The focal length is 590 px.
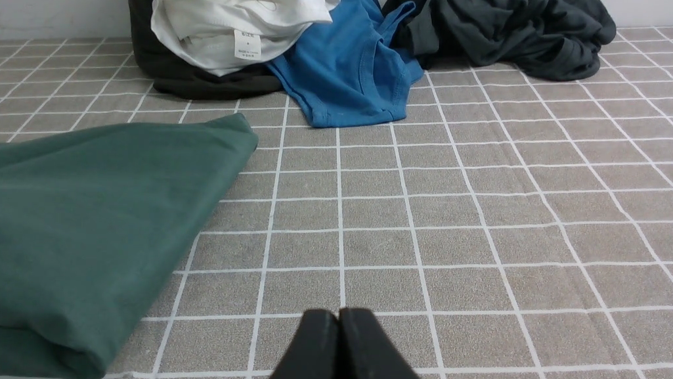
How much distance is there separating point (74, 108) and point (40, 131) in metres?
0.05

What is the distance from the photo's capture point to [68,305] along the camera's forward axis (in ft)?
0.93

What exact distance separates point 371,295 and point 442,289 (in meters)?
0.04

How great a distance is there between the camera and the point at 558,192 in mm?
432

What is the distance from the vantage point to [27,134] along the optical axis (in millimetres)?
532

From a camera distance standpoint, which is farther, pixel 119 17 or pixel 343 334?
pixel 119 17

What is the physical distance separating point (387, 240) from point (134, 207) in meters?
0.16

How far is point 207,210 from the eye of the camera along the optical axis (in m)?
0.38

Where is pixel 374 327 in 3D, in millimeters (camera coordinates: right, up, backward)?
(7, -24, -104)

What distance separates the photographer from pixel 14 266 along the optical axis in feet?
0.99

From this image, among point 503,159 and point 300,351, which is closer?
point 300,351

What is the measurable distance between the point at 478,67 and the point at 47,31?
1.790 ft

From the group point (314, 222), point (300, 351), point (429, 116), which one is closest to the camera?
point (300, 351)

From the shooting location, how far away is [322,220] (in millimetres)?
409

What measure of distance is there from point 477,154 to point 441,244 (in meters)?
0.13

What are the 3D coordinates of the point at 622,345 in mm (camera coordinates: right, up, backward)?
(147, -81, -312)

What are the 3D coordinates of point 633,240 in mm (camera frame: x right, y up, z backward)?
(188, -33, -384)

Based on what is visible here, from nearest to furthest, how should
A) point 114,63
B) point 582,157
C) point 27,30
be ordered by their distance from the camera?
point 582,157, point 114,63, point 27,30

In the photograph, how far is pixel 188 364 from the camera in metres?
0.30

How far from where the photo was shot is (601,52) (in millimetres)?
656

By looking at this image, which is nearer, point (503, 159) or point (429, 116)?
point (503, 159)

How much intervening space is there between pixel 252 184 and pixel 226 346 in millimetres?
162

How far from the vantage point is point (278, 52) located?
0.58 metres
